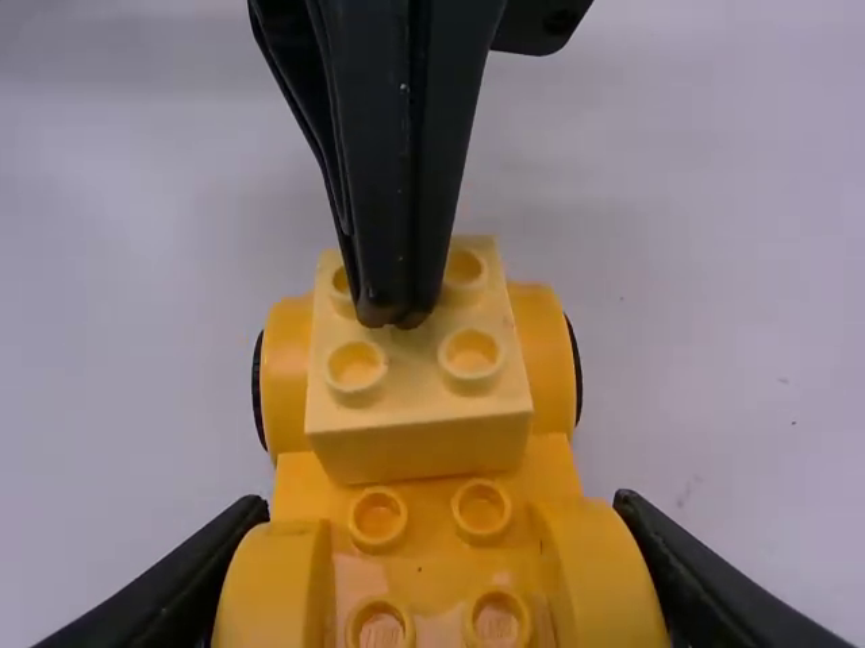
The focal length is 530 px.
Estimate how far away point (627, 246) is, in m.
0.16
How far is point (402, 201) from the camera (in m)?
0.07
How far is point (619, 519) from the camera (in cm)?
7.7
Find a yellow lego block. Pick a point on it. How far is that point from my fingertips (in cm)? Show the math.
Where the fingertips would meet: pixel (438, 524), depth ≈ 9.5 cm
Yellow lego block: pixel (427, 401), depth ≈ 7.7 cm
Forward = object depth − fingertip depth = 7.7 − 9.5 = -1.8 cm
Right of the fingertips ≈ -0.2 cm
Down from the fingertips ≈ -2.4 cm
Straight-line distance = √(forward² + right² + down²) = √((-1.8)² + (-0.2)² + (-2.4)²) = 3.0 cm
